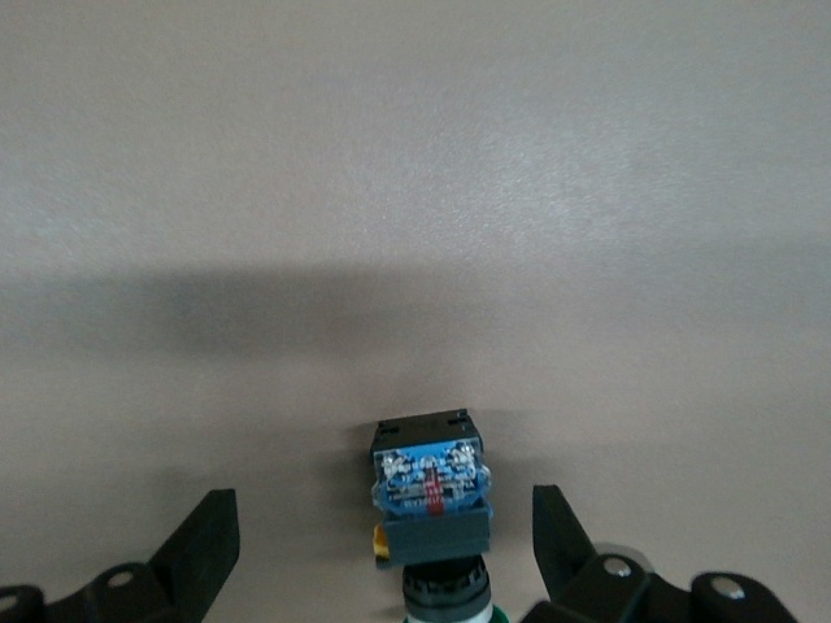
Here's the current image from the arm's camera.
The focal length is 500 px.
What's the lateral misalignment of the button at (x=430, y=501) relative to the jaws? Taken left-right from the claw, the button at (x=430, y=501) is located 1.4 cm right.
